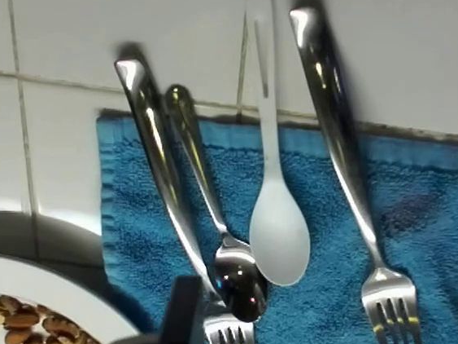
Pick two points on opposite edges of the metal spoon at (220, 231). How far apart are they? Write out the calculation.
Real span ~ 12.6 cm
Edges: (165, 97), (256, 318)
Span in the image = sqrt((256 - 165)**2 + (318 - 97)**2) = 239 px
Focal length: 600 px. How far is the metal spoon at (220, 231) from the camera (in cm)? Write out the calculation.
Distance = focal length * real span / span in the image = 600 * 12.6 / 239 = 31.6 cm
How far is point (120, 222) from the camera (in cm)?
32.2
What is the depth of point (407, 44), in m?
0.268
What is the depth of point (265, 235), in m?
0.314
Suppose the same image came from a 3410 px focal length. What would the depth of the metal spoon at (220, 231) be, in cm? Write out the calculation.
Distance = focal length * real span / span in the image = 3410 * 12.6 / 239 = 179.8 cm
